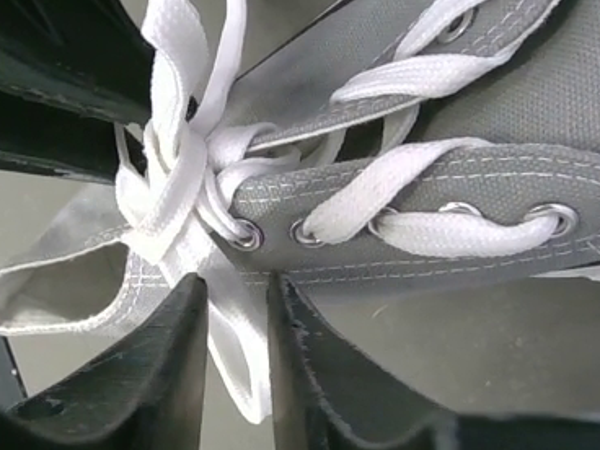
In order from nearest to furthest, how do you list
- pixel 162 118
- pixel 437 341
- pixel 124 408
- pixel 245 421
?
pixel 124 408 < pixel 162 118 < pixel 437 341 < pixel 245 421

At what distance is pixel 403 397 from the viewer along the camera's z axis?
0.083 m

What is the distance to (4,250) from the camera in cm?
33.6

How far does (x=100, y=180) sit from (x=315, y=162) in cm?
5.7

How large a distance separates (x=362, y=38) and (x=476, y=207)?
55mm

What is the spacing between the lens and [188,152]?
13.9 cm

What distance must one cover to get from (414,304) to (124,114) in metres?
0.104

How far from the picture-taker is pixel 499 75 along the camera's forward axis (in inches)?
5.06

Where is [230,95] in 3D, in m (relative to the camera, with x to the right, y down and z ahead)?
(-0.020, -0.038, 0.184)

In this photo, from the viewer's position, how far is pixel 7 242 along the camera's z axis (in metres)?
0.332

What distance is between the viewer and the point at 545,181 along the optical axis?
118 mm

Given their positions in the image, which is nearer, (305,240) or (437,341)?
(305,240)

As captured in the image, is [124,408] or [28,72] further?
[28,72]

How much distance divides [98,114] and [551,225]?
9.6 cm

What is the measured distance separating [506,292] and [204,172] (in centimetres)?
9.0

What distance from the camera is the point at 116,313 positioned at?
0.176m

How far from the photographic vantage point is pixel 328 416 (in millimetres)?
73

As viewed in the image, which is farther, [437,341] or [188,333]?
[437,341]

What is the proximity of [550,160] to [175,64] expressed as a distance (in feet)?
0.240

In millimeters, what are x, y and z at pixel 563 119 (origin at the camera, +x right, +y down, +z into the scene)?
(48, -19, 120)

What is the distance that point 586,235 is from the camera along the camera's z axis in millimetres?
123

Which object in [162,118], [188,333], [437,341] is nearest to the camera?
[188,333]

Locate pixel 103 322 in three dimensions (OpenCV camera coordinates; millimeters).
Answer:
(-56, 28, 180)
